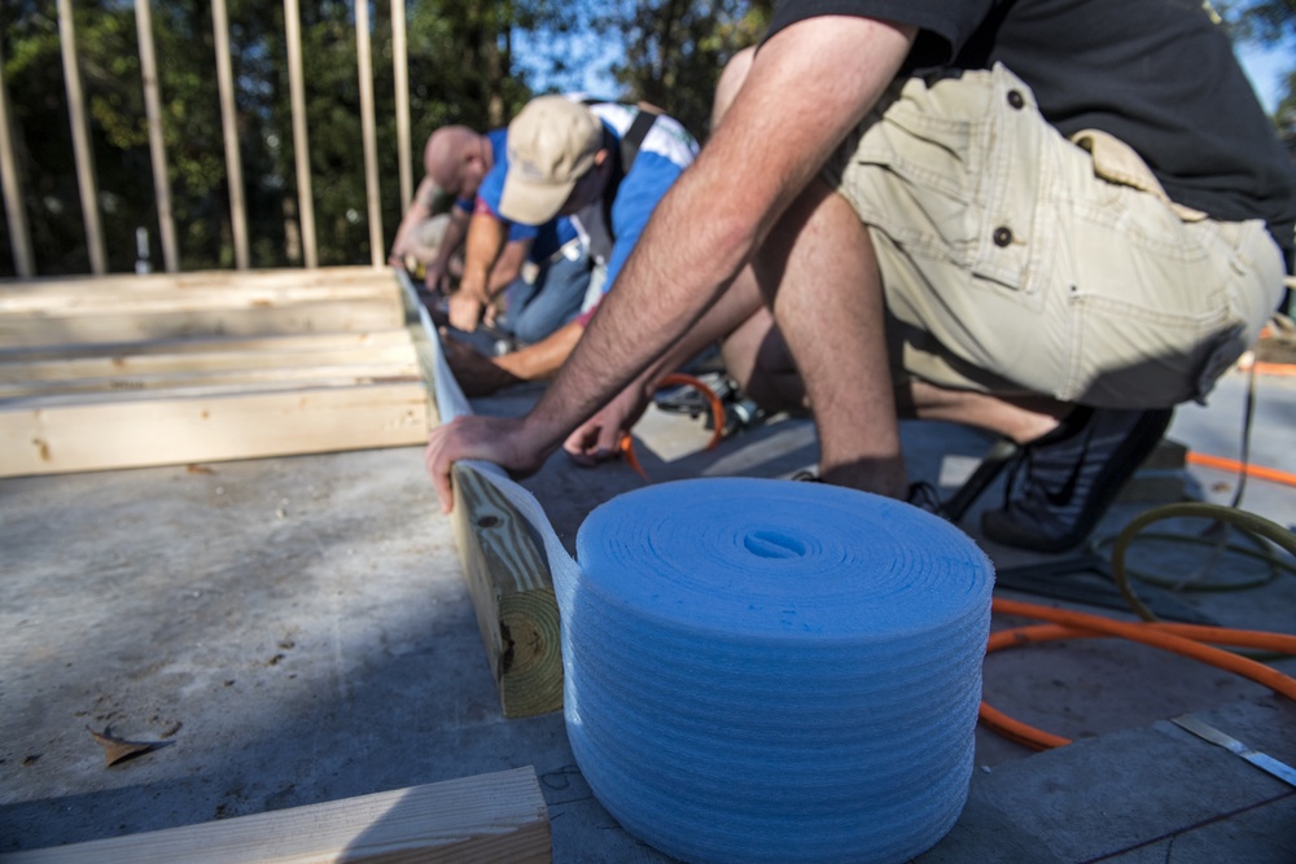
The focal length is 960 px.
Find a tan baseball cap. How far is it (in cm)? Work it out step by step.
Location: (547, 157)
Edge pixels: (519, 220), (572, 101)
Size in the image = √((572 − 519)² + (220 − 101)²) = 130 px
Physical size ≈ 22.0 cm
Depth = focal length × physical size ÷ size in the image = 960 × 22.0 ÷ 130 = 162.5 cm
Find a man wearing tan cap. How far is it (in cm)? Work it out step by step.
Location: (576, 187)
Edge pixels: (462, 384), (630, 106)
Size in the image = √((630 − 462)² + (384 − 106)²) = 325 px
Physical size ≈ 56.2 cm
Depth = focal length × physical size ÷ size in the image = 960 × 56.2 ÷ 325 = 166.0 cm
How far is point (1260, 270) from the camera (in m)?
1.002
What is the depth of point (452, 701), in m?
0.738
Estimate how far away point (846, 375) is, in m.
0.948
